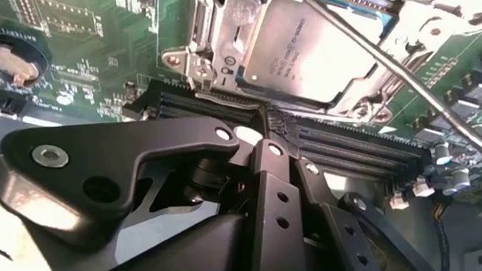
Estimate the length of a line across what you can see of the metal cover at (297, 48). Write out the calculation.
Actual size ≈ 4.3 cm
Edge pixels: (256, 34), (367, 73)
Size in pixels = √((367 - 256)² + (73 - 34)²) = 118 px
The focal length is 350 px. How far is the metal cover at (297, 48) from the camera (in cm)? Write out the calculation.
Depth = focal length × actual size / size in pixels = 350 × 4.3 / 118 = 12.8 cm
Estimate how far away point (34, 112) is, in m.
0.181
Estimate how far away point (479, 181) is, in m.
0.200
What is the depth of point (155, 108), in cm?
15.1
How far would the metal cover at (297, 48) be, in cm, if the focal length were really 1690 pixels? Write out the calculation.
Depth = focal length × actual size / size in pixels = 1690 × 4.3 / 118 = 61.6 cm
